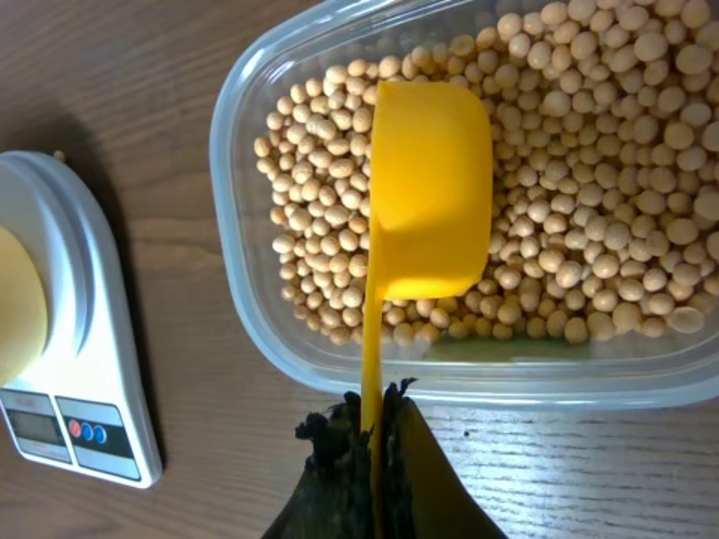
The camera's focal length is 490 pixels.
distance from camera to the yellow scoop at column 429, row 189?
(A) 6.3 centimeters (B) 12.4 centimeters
(B) 12.4 centimeters
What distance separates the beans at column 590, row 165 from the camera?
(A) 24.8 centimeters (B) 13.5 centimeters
(B) 13.5 centimeters
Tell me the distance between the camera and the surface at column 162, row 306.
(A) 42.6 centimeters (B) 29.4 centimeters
(B) 29.4 centimeters
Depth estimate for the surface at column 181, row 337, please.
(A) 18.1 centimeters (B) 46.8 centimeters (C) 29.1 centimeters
(C) 29.1 centimeters
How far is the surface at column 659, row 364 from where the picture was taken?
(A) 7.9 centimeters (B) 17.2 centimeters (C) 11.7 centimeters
(C) 11.7 centimeters
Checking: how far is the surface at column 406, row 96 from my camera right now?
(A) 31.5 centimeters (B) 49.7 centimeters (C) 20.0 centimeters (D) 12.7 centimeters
(D) 12.7 centimeters
